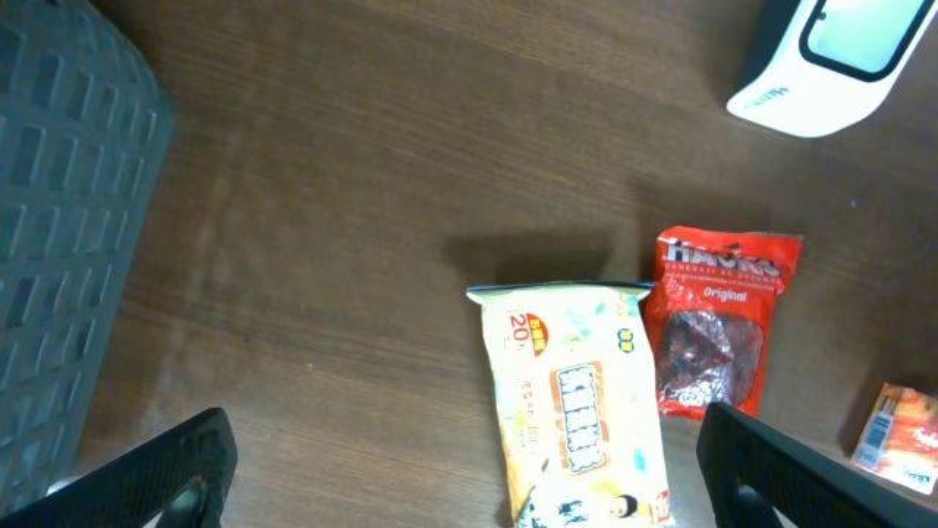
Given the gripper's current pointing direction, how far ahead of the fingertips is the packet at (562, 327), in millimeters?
Still 216 mm.
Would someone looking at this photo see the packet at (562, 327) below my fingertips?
No.
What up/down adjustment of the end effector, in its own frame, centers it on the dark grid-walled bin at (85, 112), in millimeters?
It's 37 mm up in the gripper's frame.
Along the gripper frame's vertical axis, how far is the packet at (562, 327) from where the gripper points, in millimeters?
It's 118 mm down in the gripper's frame.
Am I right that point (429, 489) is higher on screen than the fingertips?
No.
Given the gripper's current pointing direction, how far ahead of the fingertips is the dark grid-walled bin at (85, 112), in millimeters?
Still 176 mm.
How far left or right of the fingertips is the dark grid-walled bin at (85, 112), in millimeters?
193 mm to the left, more or less.
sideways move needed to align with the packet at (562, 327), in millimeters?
66 mm to the right or so.
